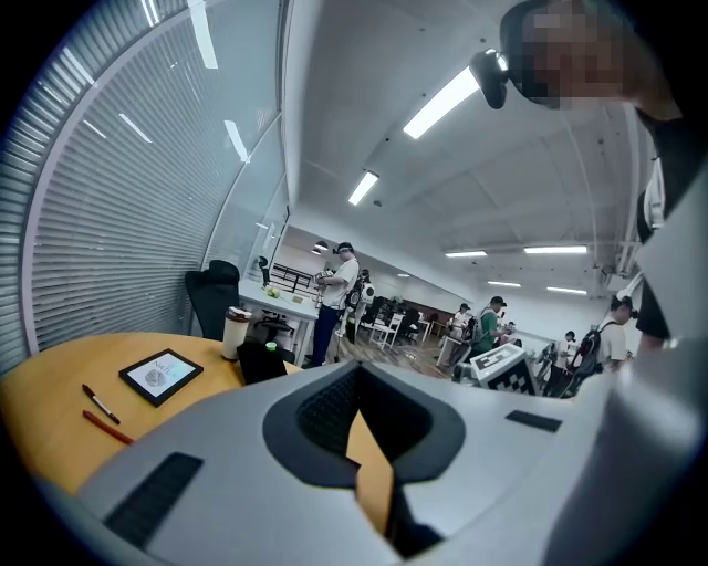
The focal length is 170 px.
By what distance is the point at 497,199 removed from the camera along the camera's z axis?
2.559 m

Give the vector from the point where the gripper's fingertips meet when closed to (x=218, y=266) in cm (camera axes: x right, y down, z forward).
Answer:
(-95.3, -15.2, 85.0)

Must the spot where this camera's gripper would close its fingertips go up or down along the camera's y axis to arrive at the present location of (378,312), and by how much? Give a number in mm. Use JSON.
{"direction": "down", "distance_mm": 809}

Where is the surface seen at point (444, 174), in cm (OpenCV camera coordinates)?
(166.0, -202.2, 261.6)

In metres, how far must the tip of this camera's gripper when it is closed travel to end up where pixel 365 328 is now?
4.798

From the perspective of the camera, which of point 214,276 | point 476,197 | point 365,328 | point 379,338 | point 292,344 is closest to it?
point 214,276

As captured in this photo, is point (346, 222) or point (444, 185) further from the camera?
point (346, 222)

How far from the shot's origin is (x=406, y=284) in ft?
17.525

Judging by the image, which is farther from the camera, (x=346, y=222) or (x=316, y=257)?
(x=316, y=257)

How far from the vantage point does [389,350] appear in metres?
3.499

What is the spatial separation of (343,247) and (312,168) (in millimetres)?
2730

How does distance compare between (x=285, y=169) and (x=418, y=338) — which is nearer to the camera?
(x=285, y=169)

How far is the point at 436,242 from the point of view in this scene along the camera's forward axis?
5.154 m

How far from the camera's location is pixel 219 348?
507 millimetres

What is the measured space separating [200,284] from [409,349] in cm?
425.3

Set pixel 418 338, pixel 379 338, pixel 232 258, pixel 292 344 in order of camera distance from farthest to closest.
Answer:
pixel 418 338, pixel 379 338, pixel 292 344, pixel 232 258

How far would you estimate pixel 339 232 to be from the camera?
14.120 feet

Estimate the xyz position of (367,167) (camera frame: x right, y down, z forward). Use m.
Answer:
(0.250, -2.390, 3.103)

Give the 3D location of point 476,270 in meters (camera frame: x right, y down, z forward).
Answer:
(4.552, -0.417, 5.530)

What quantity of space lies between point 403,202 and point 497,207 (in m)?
2.175

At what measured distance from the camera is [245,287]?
159.2 cm

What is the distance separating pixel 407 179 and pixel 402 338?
4.179 meters

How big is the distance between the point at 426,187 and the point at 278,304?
3546mm

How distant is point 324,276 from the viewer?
1.822 metres

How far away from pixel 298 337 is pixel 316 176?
146.17 inches

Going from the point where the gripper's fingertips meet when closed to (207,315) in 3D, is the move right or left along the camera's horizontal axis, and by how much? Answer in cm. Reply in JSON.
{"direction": "left", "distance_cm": 95.4}

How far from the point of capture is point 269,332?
4.099 feet
